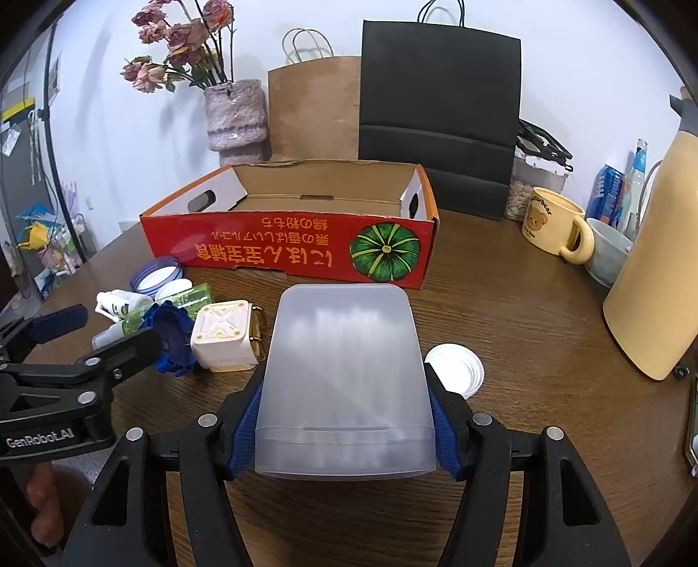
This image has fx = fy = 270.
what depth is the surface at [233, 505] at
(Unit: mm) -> 102
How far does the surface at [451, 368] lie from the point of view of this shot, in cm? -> 15.4
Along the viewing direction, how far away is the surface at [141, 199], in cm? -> 76.3
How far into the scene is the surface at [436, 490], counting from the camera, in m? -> 0.110
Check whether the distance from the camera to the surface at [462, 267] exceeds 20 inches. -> No
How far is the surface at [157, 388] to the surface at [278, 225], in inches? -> 6.5
